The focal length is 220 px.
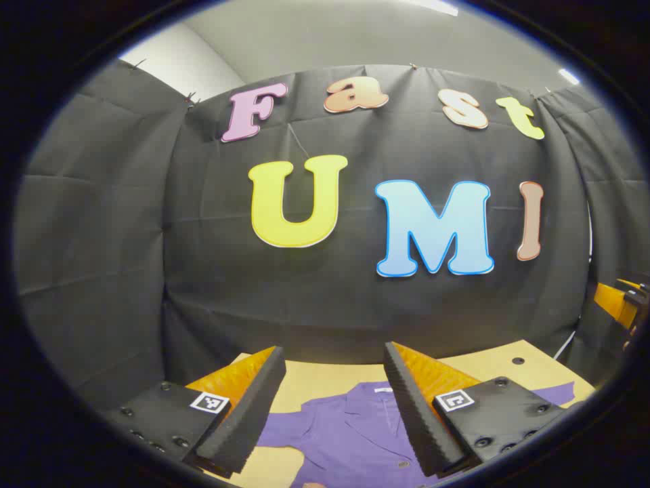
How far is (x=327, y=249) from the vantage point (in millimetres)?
686

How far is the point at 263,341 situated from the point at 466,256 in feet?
2.565

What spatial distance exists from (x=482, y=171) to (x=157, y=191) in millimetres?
1410

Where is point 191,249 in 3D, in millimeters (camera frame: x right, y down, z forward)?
(-563, 24, 789)

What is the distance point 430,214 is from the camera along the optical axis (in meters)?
0.608

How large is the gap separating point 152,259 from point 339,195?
92.1cm

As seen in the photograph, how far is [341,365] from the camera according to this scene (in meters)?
0.653

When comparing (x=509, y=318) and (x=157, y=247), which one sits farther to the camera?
(x=157, y=247)

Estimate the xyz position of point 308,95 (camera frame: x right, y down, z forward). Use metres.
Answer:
(-0.080, -0.720, 0.724)

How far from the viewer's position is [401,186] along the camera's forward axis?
0.635 metres

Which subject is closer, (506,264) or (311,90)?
(506,264)

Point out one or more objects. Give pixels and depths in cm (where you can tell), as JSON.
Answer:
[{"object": "garment", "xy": [354, 434]}, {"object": "table", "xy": [320, 379], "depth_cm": 57.1}]

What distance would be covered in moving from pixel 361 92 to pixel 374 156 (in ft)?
1.181

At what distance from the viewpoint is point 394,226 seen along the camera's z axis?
0.639 metres

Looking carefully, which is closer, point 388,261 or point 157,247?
point 388,261

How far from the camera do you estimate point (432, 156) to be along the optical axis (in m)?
0.606

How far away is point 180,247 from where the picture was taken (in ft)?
2.643

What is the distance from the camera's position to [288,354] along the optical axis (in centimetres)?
69.0
